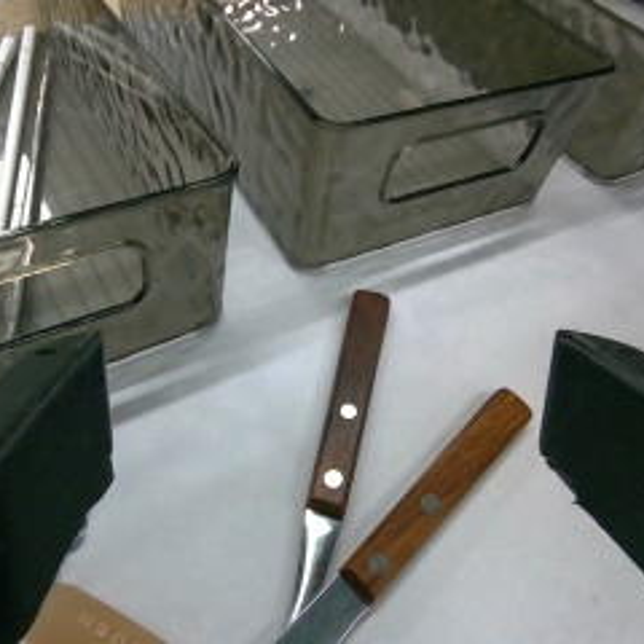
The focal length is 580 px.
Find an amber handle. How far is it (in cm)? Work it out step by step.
Pixel: (379, 562)
Edges: (418, 479), (453, 509)
Apparent span = sqrt((453 - 418)^2 + (509 - 479)^2) = 46 px
Real span: about 1.5 cm
Depth = focal length * real span / apparent span = 580 * 1.5 / 46 = 18.9 cm
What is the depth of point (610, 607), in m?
0.186
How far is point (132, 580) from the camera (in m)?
0.176
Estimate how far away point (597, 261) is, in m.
0.289
